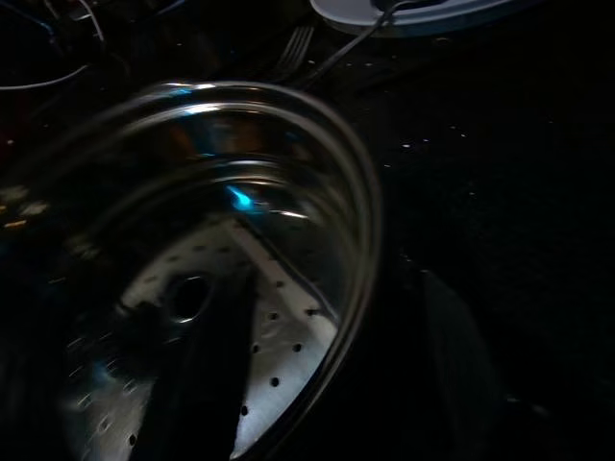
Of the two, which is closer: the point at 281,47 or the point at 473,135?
the point at 473,135

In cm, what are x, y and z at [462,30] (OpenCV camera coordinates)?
(10.7, -13.3, 26.5)

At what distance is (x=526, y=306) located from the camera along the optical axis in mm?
136

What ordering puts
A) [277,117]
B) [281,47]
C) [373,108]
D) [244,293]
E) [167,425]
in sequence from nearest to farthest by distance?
[167,425] → [244,293] → [277,117] → [373,108] → [281,47]

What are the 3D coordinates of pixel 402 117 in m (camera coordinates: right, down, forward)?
(0.056, -0.062, 0.227)

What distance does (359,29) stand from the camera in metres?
0.29

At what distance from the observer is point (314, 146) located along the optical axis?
15.0 centimetres

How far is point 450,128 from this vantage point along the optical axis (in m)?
0.21

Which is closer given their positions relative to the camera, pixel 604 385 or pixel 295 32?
pixel 604 385

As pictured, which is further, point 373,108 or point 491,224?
point 373,108

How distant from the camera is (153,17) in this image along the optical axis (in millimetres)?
527

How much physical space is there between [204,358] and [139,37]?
0.53 m

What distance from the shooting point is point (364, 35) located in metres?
0.27

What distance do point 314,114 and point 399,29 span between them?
0.578 feet

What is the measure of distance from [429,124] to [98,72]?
416mm

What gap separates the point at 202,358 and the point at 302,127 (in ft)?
0.33

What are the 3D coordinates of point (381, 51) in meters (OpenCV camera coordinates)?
(0.053, -0.124, 0.279)

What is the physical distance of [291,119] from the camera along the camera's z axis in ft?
0.51

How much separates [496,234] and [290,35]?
0.897 ft

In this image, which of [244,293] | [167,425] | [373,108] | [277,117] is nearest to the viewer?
[167,425]

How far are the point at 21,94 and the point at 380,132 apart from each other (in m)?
0.49

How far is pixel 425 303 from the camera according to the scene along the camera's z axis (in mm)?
88

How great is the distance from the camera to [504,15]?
259 millimetres
